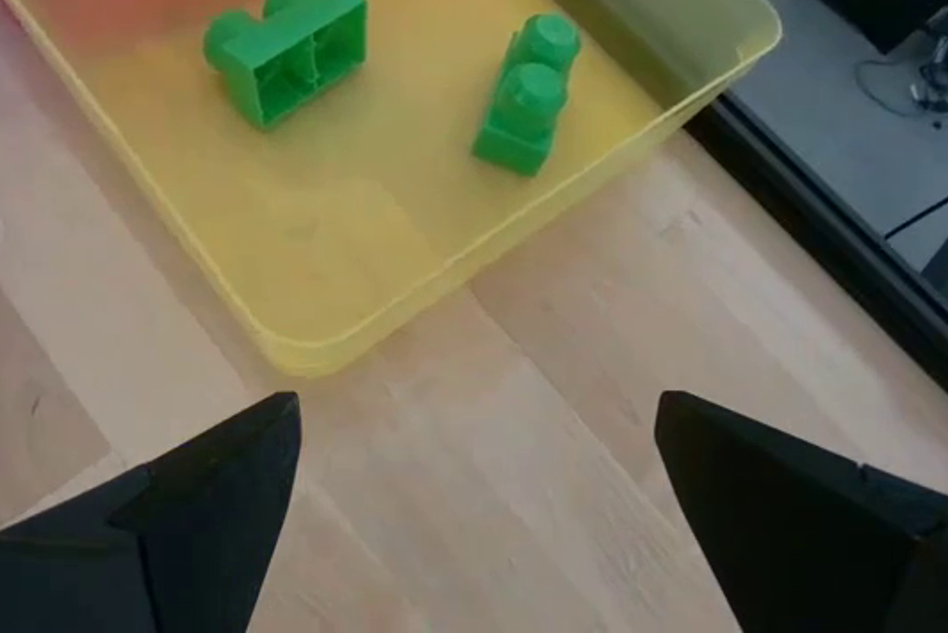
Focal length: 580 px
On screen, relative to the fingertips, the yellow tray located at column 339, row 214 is higher.
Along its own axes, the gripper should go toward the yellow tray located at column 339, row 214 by 45 mm left and 11 mm up.
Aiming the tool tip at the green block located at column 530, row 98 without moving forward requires 32 mm right and 56 mm up.
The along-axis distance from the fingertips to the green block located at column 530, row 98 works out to 151 mm.
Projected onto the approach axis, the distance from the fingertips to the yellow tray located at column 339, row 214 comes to 142 mm.
